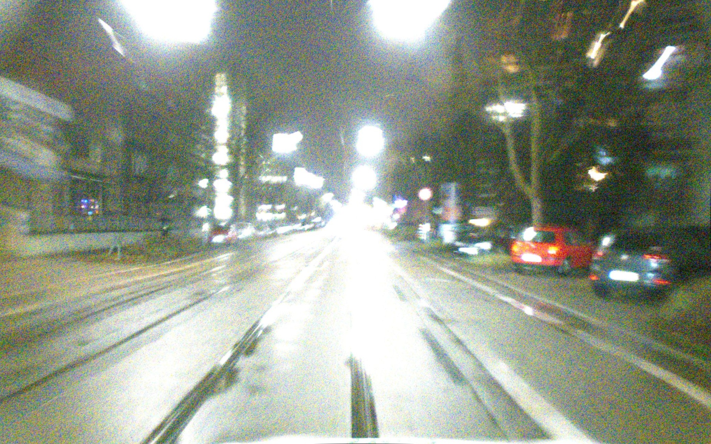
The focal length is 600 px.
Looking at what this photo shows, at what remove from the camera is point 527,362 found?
6.91 metres

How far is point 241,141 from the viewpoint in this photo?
47.4 m

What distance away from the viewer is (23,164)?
2523cm

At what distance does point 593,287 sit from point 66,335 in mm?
9814

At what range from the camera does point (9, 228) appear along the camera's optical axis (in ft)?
74.9

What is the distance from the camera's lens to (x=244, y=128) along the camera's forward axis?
157ft

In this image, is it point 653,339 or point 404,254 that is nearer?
point 653,339

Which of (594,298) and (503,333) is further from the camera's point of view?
(594,298)

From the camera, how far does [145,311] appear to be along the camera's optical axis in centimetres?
1037

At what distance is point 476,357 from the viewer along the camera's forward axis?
677cm

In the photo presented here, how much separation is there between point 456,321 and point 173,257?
2130cm

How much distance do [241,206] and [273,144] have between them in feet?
17.7

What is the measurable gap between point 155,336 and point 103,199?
44.6 metres

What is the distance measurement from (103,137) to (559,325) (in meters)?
48.2

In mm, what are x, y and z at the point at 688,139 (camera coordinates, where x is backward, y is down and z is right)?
(-61943, -7820, 33882)

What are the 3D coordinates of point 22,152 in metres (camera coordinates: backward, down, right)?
(-25.07, -2.62, -14.20)

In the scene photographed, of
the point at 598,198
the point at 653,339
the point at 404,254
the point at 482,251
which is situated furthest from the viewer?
the point at 404,254

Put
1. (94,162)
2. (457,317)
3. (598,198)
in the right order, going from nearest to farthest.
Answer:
1. (457,317)
2. (598,198)
3. (94,162)

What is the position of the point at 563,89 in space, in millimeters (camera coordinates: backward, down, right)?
(-24411, -5010, 8253)

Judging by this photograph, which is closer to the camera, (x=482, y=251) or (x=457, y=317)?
(x=457, y=317)

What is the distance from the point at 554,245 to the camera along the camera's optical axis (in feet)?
59.2

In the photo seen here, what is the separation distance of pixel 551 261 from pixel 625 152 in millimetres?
12004

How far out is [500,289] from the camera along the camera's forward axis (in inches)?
573
